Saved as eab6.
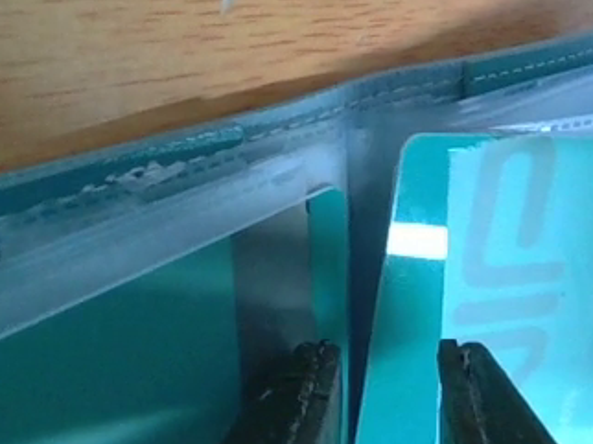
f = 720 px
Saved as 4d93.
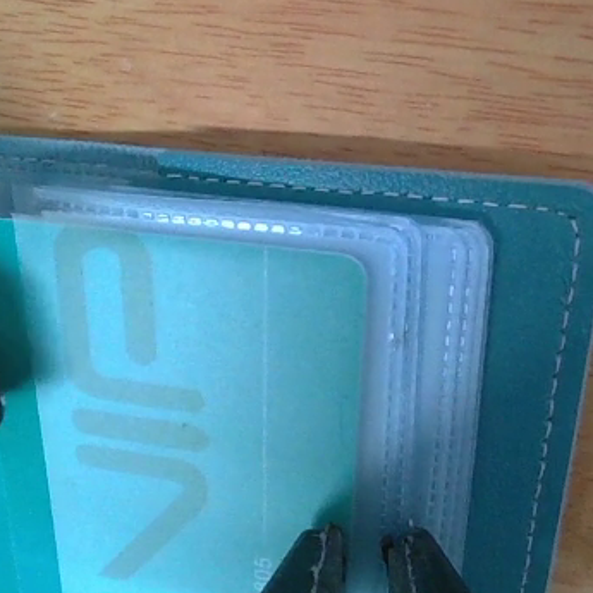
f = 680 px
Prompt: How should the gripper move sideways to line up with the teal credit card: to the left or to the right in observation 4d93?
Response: Left.

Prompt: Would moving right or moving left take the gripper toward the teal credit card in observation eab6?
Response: Left.

